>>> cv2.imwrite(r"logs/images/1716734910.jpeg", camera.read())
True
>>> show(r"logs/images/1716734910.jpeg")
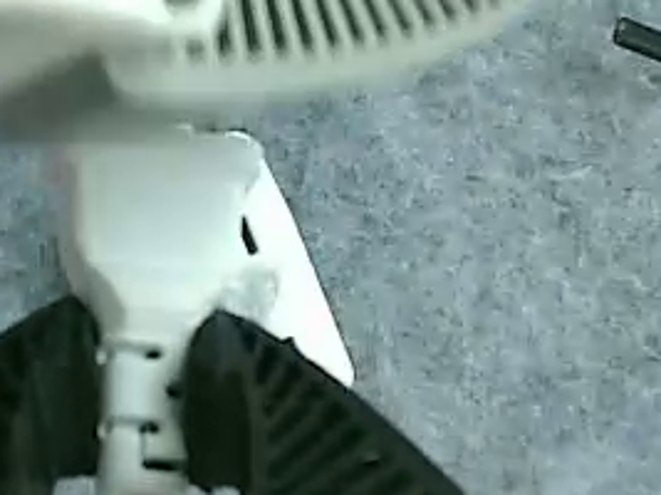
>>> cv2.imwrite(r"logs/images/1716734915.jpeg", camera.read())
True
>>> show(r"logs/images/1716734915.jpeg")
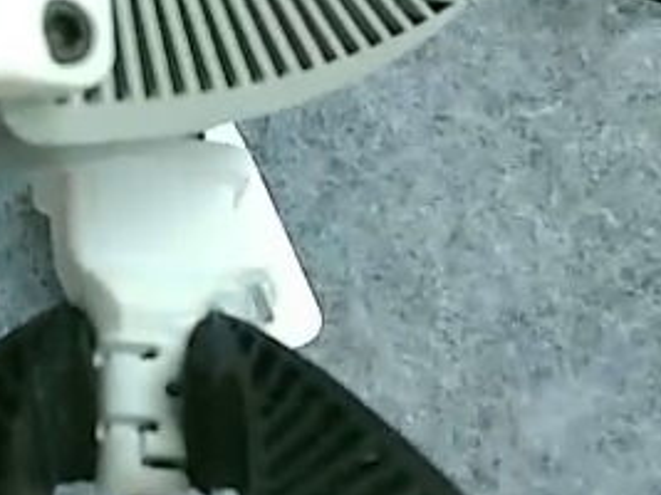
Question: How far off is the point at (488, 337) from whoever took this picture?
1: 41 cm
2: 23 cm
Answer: 2

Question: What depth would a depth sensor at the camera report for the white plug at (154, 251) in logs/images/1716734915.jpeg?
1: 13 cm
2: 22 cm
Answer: 1

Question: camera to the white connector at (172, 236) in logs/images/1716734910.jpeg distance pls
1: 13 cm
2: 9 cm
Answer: 1

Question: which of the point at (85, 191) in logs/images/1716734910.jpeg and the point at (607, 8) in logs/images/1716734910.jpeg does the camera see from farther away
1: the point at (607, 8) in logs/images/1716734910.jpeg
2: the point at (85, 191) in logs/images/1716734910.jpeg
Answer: 1

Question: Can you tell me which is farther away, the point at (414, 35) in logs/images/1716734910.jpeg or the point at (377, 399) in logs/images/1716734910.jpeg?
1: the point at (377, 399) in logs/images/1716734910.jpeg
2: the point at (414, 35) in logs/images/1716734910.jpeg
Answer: 1

